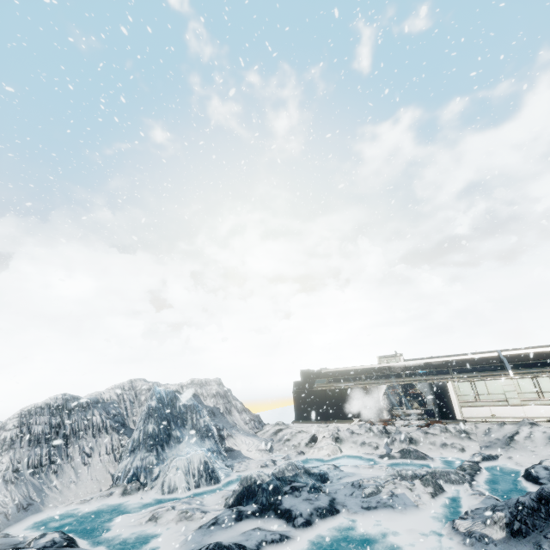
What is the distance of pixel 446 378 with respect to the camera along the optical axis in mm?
21922

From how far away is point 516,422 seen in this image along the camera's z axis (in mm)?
18797

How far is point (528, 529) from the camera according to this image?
7457 mm

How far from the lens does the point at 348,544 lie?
8.97m

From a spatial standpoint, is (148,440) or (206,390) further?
(206,390)

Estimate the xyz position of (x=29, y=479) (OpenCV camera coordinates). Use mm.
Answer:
(-12616, 10495, 14141)

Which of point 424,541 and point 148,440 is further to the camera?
point 148,440

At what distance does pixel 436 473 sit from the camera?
1273 centimetres

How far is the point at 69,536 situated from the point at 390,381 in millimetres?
22589

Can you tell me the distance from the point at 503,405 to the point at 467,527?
14874 mm

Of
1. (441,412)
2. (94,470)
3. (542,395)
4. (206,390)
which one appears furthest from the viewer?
(206,390)

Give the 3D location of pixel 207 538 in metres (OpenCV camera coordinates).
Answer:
(-2.31, 9.02, 9.42)

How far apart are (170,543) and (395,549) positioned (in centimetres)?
738

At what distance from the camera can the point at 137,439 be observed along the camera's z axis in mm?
18016

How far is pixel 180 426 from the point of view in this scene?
2000 cm

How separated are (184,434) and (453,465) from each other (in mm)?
16797

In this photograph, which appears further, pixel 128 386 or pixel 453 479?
pixel 128 386

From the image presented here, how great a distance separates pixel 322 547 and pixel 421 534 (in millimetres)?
3200

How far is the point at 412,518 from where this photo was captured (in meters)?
9.80

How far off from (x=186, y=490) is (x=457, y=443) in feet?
52.1

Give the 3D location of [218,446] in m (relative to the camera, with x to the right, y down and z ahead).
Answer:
(-3.96, 12.05, 19.33)

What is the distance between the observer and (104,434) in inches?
725

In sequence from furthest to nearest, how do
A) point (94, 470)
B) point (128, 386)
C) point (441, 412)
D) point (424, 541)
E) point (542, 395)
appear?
point (128, 386)
point (441, 412)
point (542, 395)
point (94, 470)
point (424, 541)
